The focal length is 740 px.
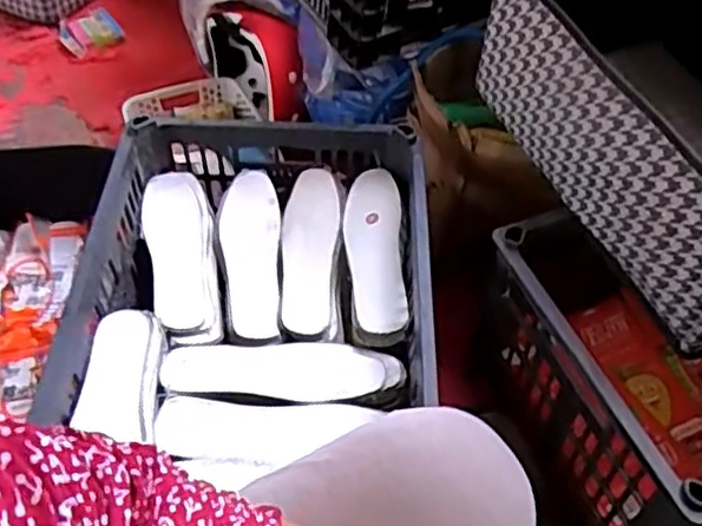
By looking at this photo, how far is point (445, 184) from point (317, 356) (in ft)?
1.002

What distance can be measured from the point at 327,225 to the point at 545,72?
0.994ft

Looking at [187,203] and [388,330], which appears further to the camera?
[187,203]

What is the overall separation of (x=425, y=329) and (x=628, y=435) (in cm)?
20.7

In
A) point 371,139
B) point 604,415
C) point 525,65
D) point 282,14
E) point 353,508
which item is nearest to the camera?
point 353,508

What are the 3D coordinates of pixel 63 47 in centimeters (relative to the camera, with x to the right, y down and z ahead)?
(-55.7, -41.7, 145.8)

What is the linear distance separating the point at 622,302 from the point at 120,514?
0.791m

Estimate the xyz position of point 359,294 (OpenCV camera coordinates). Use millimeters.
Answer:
(9, 34, 815)

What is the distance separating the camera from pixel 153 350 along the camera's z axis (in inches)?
29.38

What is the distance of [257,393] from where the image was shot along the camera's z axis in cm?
74.6

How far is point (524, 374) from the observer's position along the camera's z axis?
85.2 cm

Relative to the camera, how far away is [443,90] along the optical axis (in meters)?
1.014

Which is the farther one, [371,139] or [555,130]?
[371,139]

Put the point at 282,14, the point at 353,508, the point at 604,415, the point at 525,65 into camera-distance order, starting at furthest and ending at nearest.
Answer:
1. the point at 282,14
2. the point at 525,65
3. the point at 604,415
4. the point at 353,508

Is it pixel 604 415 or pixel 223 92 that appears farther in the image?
pixel 223 92

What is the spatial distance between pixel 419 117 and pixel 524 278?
31.0 centimetres

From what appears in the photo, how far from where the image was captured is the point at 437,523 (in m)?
0.389

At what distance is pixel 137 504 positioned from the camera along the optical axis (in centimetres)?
32.4

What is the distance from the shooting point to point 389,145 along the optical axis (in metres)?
0.892

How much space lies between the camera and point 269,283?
840 mm

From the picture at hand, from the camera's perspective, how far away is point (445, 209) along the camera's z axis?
0.951 meters

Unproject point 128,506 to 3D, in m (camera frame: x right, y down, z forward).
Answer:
(-0.095, 0.104, 0.320)

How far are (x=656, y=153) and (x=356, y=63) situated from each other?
433 mm
